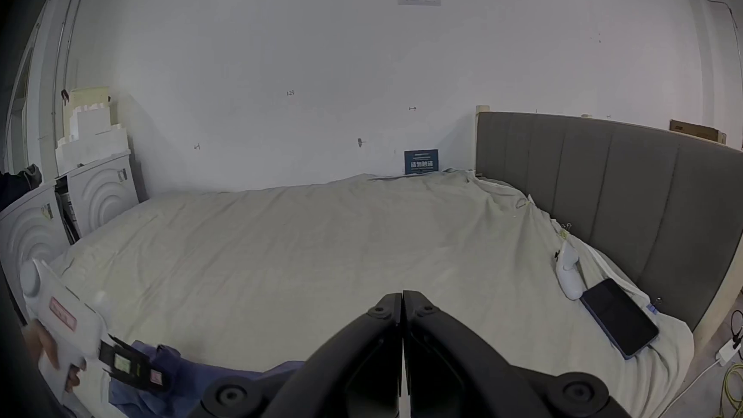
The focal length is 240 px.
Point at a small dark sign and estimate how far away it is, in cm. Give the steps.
Pixel: (422, 161)
Endpoints: (404, 162), (438, 161)
Apparent size = sqrt((438 - 404)^2 + (162 - 161)^2) = 34 px
Physical size ≈ 17.7 cm
Distance = focal length * physical size / apparent size = 240 * 17.7 / 34 = 124.9 cm
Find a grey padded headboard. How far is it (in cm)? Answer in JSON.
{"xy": [605, 164], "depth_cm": 40.1}
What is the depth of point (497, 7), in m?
1.052
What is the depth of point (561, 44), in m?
1.155
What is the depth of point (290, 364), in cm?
26.6
